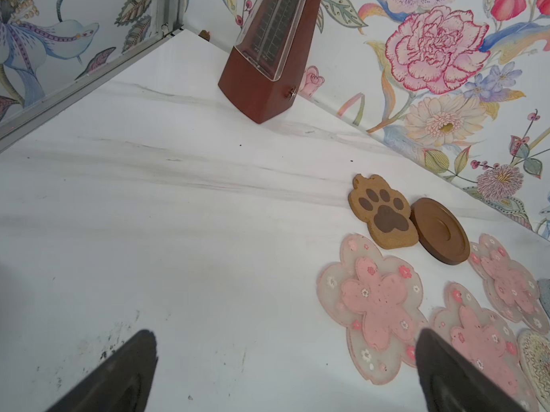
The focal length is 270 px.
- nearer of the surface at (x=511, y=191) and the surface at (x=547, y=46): surface at (x=547, y=46)
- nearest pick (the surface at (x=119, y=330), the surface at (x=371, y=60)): surface at (x=119, y=330)
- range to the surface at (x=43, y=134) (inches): 10.8
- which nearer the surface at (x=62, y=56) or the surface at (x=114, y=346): surface at (x=114, y=346)
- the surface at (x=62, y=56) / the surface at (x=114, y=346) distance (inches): 13.7
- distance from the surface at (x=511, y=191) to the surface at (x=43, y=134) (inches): 31.5
